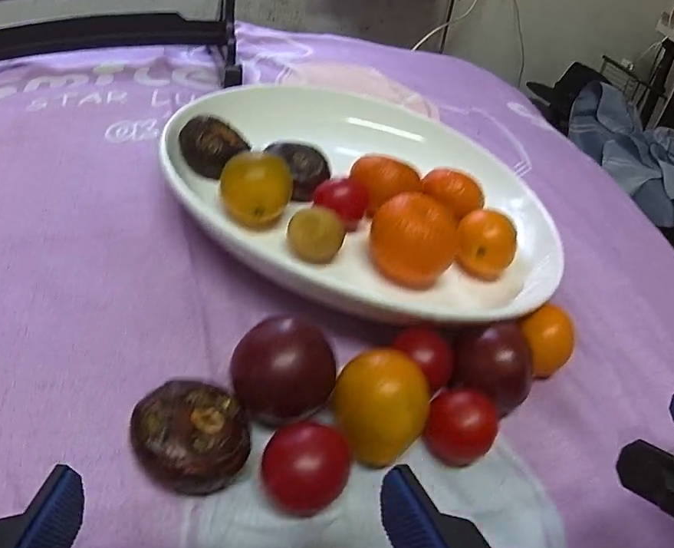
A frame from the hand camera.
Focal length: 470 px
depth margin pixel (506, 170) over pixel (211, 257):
4.6in
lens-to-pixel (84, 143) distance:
11.5in
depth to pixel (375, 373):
6.4in
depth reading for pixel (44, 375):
6.3in
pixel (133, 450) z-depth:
5.3in
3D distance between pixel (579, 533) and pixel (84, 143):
14.8in
